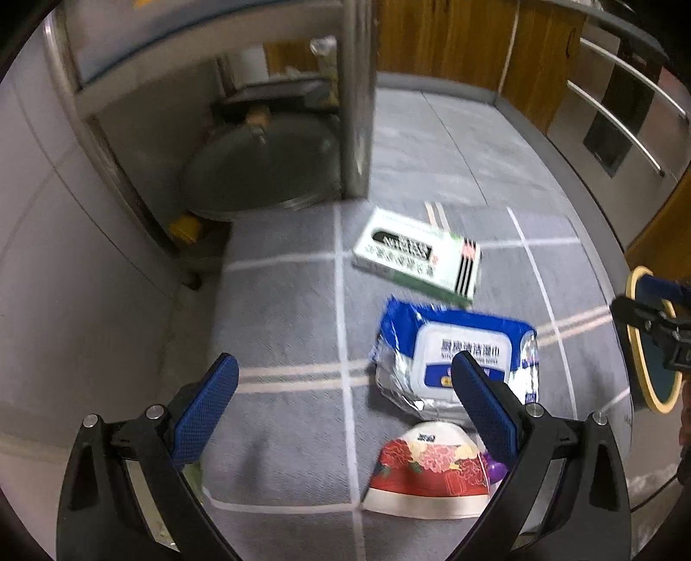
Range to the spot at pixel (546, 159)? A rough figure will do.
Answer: 782 mm
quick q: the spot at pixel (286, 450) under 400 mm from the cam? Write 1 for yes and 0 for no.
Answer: 1
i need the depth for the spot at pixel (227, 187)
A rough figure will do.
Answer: 351 mm
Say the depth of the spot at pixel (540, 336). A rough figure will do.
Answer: 230 mm
